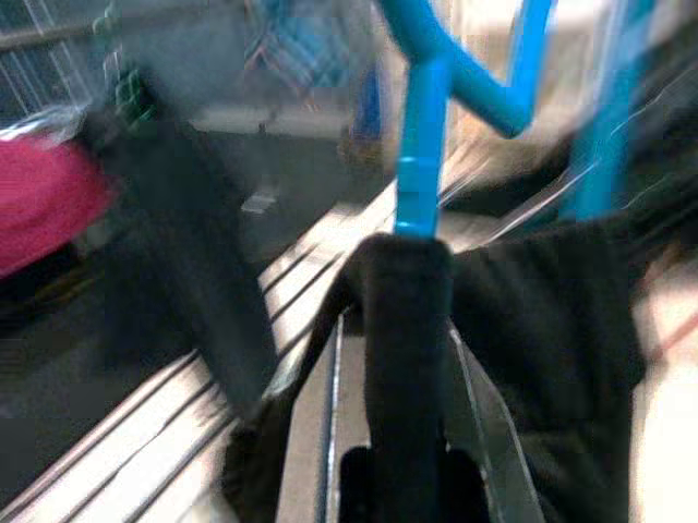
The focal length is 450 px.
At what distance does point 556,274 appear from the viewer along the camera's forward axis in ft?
0.421

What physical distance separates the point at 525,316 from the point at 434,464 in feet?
0.241

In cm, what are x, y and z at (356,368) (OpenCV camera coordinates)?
(0.1, 1.8, 7.2)

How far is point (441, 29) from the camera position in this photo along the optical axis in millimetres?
82

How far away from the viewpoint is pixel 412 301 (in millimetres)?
66

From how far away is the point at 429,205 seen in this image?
0.264 feet

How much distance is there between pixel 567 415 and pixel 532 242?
1.92 inches

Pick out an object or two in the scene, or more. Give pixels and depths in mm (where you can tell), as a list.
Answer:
- blue hanger stem (419, 165)
- black cloth (404, 326): 66 mm

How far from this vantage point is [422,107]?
0.269ft

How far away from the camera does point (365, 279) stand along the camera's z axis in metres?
0.071

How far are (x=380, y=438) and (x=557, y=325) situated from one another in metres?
0.082

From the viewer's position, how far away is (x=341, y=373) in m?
0.072

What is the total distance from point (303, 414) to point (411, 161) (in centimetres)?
4.7

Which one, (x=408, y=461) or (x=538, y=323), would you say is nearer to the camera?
(x=408, y=461)

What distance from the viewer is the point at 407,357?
6.5cm

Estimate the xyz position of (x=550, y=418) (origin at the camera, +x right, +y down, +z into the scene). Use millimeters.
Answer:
(53, 43, 120)

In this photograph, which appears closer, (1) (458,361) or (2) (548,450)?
(1) (458,361)
